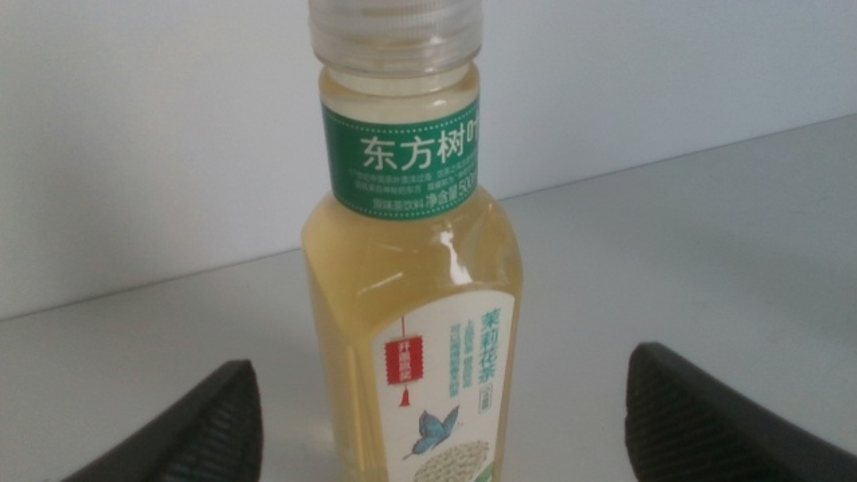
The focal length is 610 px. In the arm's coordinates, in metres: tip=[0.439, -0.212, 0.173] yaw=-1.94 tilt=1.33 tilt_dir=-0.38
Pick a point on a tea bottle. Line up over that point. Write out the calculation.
Tea bottle: pixel (407, 268)
Where the gripper would land: below the picture
Error right in the picture ~ -0.009 m
Error up in the picture ~ 0.050 m
Picture right, in the arm's axes = (cos(yaw), sin(yaw)) = (cos(-1.94), sin(-1.94)) = (-0.361, -0.933)
Picture up, in the arm's axes = (-sin(yaw), cos(yaw)) = (0.933, -0.361)
Move = error right * picture right + error up * picture up = -0.009 * (-0.361, -0.933) + 0.050 * (0.933, -0.361) = (0.050, -0.010) m
New position = tip + move = (0.439, -0.212) + (0.050, -0.010) = (0.489, -0.222) m
Distance to move = sqrt(0.050**2 + (-0.010)**2) = 0.051 m
Lined up to begin with (within 0.02 m)? 0.051 >= 0.02, so no
